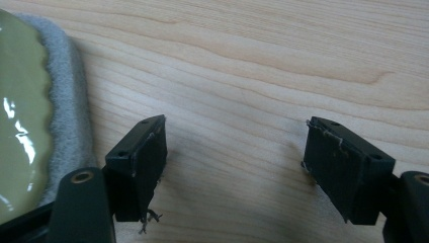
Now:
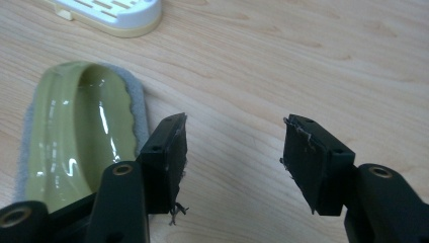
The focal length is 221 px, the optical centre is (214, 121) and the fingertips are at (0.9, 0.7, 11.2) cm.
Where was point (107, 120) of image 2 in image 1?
[2, 80]
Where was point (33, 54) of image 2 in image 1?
out of view
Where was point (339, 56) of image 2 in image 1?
out of view
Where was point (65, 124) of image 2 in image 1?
out of view
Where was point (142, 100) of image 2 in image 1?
[66, 53]
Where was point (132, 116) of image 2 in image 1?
[47, 76]
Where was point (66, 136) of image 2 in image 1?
out of view
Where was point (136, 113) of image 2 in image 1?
[54, 71]
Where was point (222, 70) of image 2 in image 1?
[190, 12]
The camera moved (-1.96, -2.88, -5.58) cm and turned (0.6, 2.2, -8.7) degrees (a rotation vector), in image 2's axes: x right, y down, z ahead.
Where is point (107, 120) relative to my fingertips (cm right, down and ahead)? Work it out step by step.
In image 1: (2, 80)
Lens distortion: small
Without the rotation = (2, 80) rotated by (-0.6, -2.2, 8.7) degrees = (-5, 48)
Shift in x = -5 − 107 = -112 px
Pixels from centre = -5 − 214 = -219 px
Depth = (focal length × move right − pixels from centre × move ahead) ÷ shift = (221 × (-1.96) − (-219) × (-5.58)) ÷ (-112) = (-433.16 − 1222.02) ÷ (-112) = -1655.18 ÷ (-112) = 14.8 cm
Right of the camera = (x − centre x) × depth ÷ focal length = (107 − 214) × 14.8 ÷ 221 = -7.2 cm
Down from the camera = (y − centre y) × depth ÷ focal length = (120 − 121) × 14.8 ÷ 221 = -0.1 cm
Offset = (right, down, depth) − fingertips = (-7.2, -0.1, 14.8) − (0.9, 0.7, 11.2) = (-8.1, -0.8, 3.6) cm
Between the fingers? no
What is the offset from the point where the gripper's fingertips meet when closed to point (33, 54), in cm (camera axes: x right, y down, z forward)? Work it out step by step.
In image 1: out of view, so can't triangulate
Estimated depth ≈ 19.7 cm
Right of the camera ≈ -16.3 cm
Down from the camera ≈ -6.1 cm
Offset = (right, down, depth) − fingertips = (-16.3, -6.1, 19.7) − (0.9, 0.7, 11.2) = (-17.2, -6.8, 8.5) cm
Between the fingers? no
